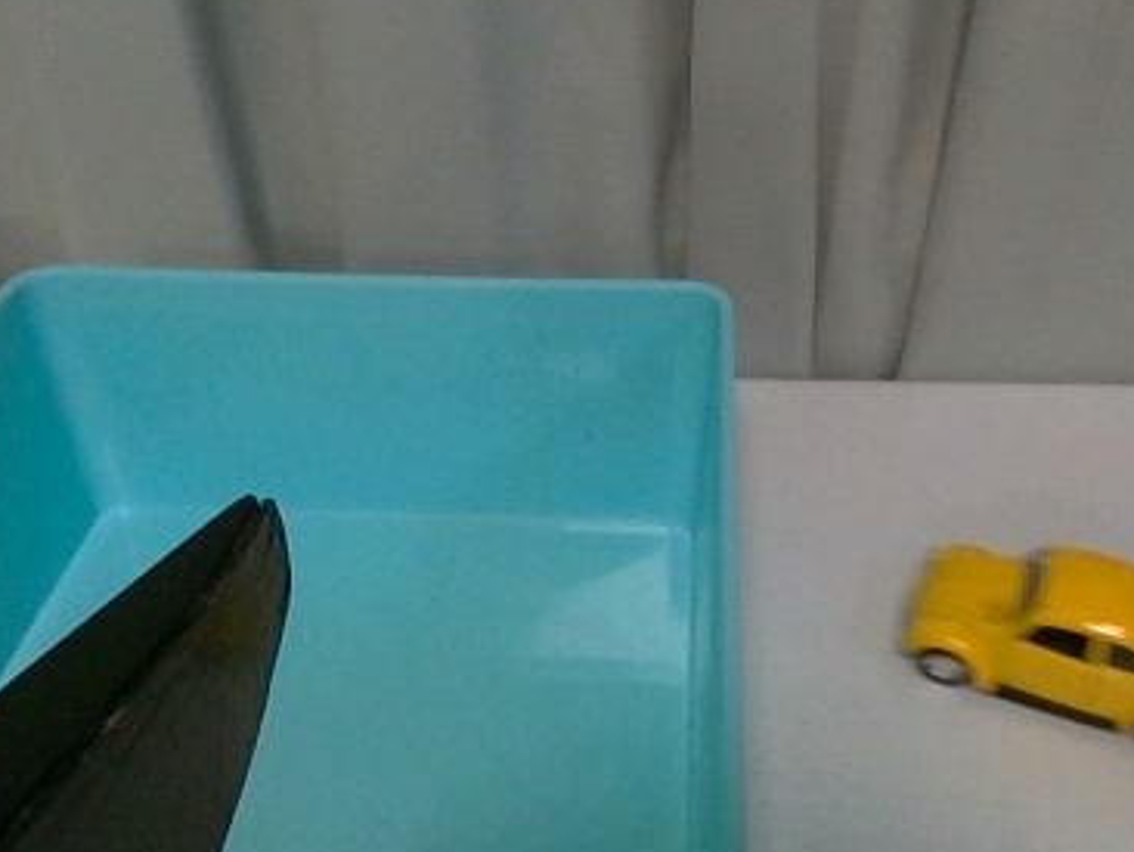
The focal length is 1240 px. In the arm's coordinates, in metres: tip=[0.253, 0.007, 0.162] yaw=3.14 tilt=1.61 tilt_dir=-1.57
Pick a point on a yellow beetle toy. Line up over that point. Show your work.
Yellow beetle toy: at (1079, 645)
Spot straight below the gripper: below the image
Offset right in the image: about 0.131 m
Offset up in the image: about 0.205 m
Image right, in the arm's axes = (cos(yaw), sin(yaw)) = (cos(3.14), sin(3.14)) = (-1.000, 0.002)
Image up, in the arm's axes = (-sin(yaw), cos(yaw)) = (-0.002, -1.000)
Move = offset right * image right + offset up * image up = 0.131 * (-1.000, 0.002) + 0.205 * (-0.002, -1.000) = (-0.131, -0.205) m
New position = tip + move = (0.253, 0.007) + (-0.131, -0.205) = (0.122, -0.198) m
Length of the move = sqrt((-0.131)^2 + (-0.205)^2) = 0.243 m
Lined up to begin with (within 0.02 m)? 0.243 >= 0.02, so no
